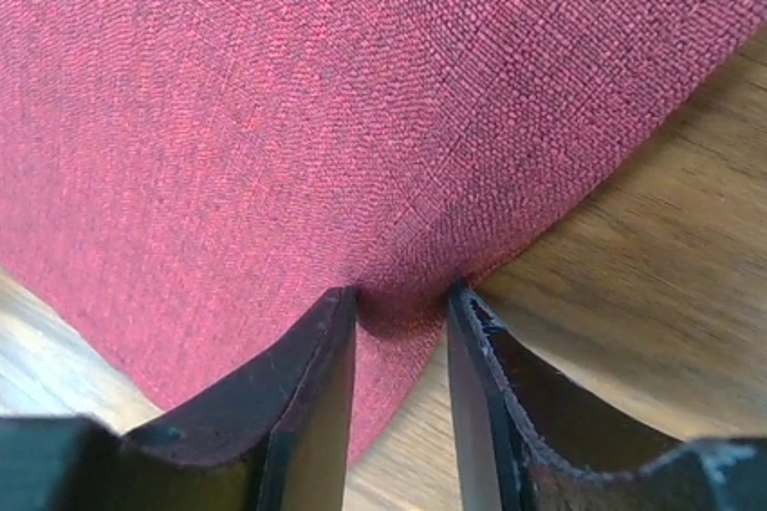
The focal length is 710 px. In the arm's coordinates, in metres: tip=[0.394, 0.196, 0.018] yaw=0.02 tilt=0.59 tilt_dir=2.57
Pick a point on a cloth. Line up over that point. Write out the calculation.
Cloth: pixel (221, 46)
Going straight down, the gripper lands at: (406, 293)
Error right in the picture ~ -0.043 m
Error up in the picture ~ 0.047 m
Picture right, in the arm's axes = (cos(yaw), sin(yaw)) = (cos(0.02), sin(0.02)) = (1.000, 0.020)
Picture up, in the arm's axes = (-sin(yaw), cos(yaw)) = (-0.020, 1.000)
Move = error right * picture right + error up * picture up = -0.043 * (1.000, 0.020) + 0.047 * (-0.020, 1.000) = (-0.044, 0.046) m
New position = tip + move = (0.394, 0.196) + (-0.044, 0.046) = (0.350, 0.242) m
Distance to move = sqrt((-0.044)**2 + 0.046**2) = 0.064 m
Lined up already (within 0.02 m)? 0.064 >= 0.02, so no
